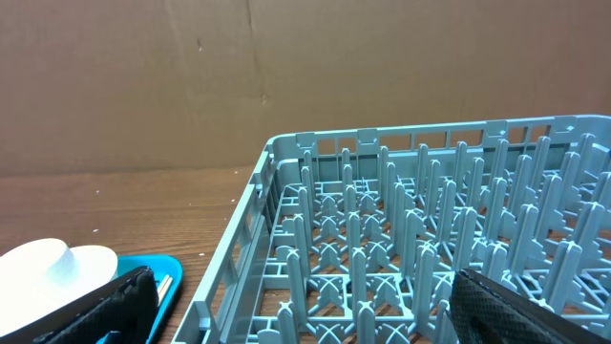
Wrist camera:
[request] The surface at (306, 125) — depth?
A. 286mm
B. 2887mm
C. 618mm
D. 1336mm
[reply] C.
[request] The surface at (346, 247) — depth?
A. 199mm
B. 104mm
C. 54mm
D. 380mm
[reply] D.
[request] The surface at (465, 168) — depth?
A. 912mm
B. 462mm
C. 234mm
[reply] B.
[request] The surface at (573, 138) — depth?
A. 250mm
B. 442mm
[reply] B.
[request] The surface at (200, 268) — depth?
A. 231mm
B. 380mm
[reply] B.
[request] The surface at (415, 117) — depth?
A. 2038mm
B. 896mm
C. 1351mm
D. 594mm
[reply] D.
